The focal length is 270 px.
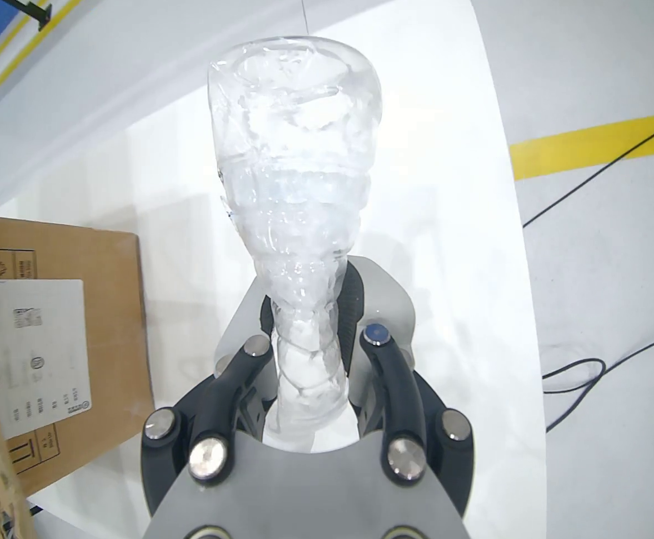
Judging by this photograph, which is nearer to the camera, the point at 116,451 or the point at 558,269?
the point at 116,451

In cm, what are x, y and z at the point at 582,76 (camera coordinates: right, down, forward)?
(66.0, -49.5, 63.4)

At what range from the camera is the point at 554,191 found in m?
0.657

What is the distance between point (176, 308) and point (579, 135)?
3.103 ft

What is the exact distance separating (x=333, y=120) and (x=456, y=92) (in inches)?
6.86

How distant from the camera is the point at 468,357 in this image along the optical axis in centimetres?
20.3

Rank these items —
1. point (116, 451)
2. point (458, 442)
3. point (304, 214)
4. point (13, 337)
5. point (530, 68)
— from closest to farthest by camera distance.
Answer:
point (458, 442) < point (304, 214) < point (13, 337) < point (116, 451) < point (530, 68)

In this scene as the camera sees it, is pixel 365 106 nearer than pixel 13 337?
Yes

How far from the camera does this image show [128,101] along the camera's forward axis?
1.125 metres

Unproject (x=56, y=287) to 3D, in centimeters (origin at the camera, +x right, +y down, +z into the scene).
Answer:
(-25.2, 1.8, 22.8)

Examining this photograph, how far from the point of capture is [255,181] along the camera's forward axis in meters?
0.083

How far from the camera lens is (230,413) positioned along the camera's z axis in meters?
0.066

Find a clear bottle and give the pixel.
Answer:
[294, 154]

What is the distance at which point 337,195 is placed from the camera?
8.7 cm

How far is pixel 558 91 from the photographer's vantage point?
2.146 feet

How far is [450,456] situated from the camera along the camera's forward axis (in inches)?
2.46

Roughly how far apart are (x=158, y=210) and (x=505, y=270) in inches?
13.35

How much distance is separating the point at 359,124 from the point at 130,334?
339 millimetres
